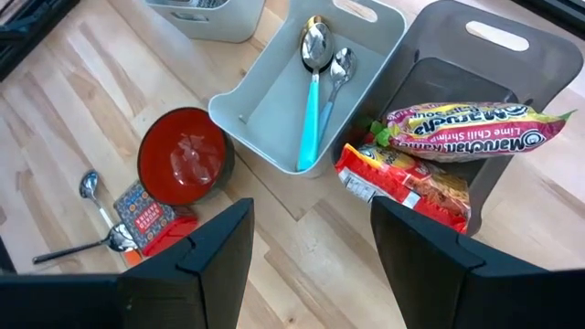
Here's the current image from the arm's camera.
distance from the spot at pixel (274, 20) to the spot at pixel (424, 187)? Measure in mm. around 325 millimeters
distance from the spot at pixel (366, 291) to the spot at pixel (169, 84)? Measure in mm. around 386 millimeters
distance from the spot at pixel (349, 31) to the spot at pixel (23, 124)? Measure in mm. around 558 millimeters
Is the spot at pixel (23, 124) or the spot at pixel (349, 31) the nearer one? the spot at pixel (349, 31)
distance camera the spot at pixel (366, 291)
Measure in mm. around 316 millimeters
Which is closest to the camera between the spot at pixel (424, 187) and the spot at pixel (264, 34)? the spot at pixel (424, 187)
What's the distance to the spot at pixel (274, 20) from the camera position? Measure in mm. around 421 millimeters
